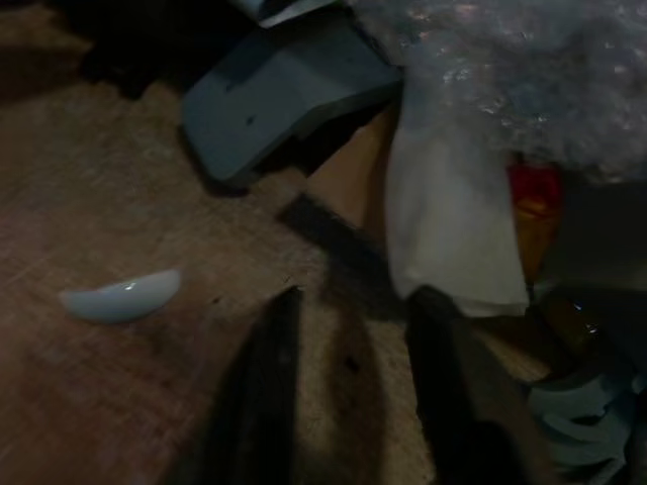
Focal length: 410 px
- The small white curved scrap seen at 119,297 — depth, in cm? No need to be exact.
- 13 cm.
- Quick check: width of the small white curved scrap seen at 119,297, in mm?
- 13 mm.
